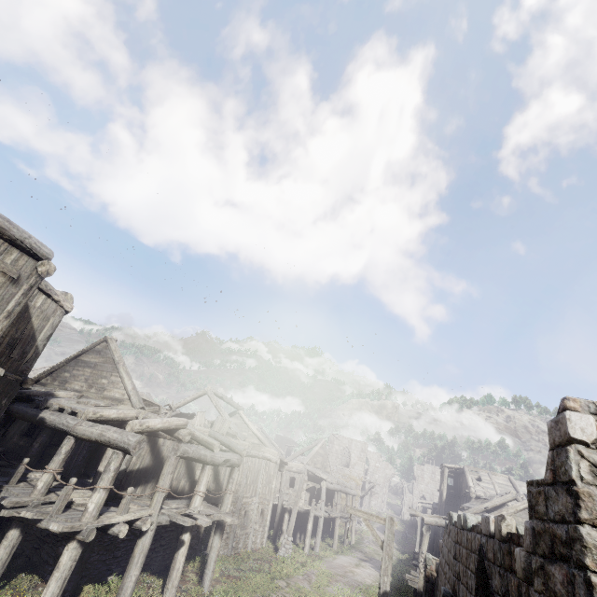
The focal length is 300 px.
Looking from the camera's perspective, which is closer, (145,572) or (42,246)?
(42,246)

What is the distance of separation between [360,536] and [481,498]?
60.6 ft

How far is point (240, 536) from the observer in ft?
60.0

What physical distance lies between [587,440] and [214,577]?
16688 millimetres

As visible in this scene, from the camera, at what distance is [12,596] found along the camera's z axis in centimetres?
870

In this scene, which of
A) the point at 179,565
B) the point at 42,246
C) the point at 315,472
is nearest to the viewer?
the point at 42,246

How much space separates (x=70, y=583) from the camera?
31.1 feet

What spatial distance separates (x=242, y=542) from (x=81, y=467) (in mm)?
11733

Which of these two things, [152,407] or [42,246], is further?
[152,407]

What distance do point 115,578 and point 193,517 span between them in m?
3.01

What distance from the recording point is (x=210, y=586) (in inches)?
488

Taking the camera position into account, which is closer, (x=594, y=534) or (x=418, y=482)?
(x=594, y=534)

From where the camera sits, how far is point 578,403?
11.0 ft

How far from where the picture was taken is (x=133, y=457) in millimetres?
11883

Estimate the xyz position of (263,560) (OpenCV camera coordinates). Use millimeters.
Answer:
(-2113, 15806, 18031)

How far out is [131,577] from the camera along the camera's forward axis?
29.8ft

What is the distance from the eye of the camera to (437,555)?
34.8 metres

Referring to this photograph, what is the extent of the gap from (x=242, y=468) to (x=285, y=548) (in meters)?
6.49

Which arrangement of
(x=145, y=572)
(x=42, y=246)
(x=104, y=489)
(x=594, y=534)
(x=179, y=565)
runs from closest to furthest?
(x=594, y=534), (x=42, y=246), (x=104, y=489), (x=179, y=565), (x=145, y=572)

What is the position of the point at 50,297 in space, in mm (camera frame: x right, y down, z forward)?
(-8226, -46, 9914)

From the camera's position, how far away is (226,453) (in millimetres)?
13891

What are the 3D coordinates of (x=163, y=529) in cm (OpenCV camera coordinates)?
(-595, 1019, 1317)

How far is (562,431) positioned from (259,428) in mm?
53757
